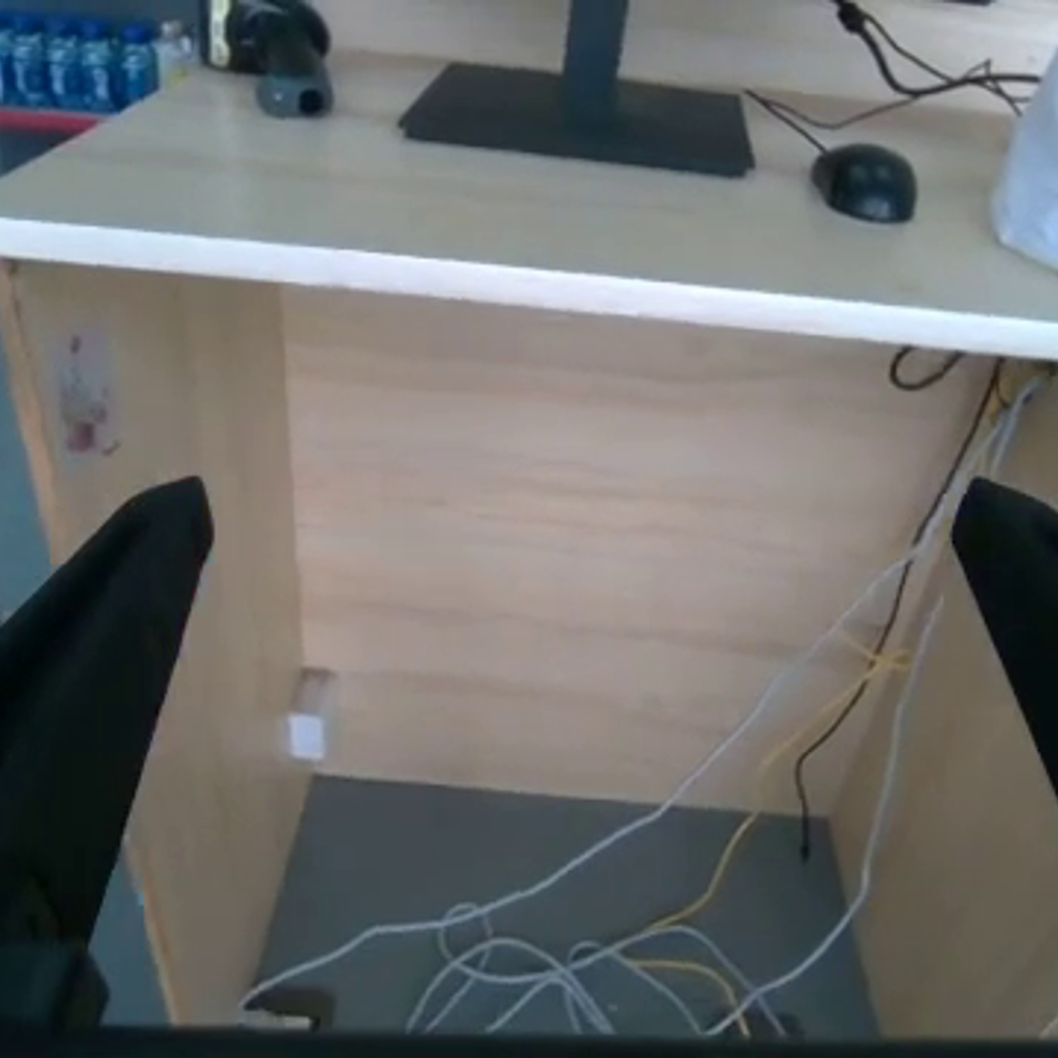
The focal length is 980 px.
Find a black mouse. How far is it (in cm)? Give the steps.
Location: (862, 174)
Opposite edges: (815, 183), (915, 183)
Apparent size = 915 - 815 = 100 px
True size: about 5.6 cm
Depth = focal length * true size / apparent size = 980 * 5.6 / 100 = 54.9 cm
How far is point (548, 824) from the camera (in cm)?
132.5
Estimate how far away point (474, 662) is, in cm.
122.2
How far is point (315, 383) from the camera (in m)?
0.990
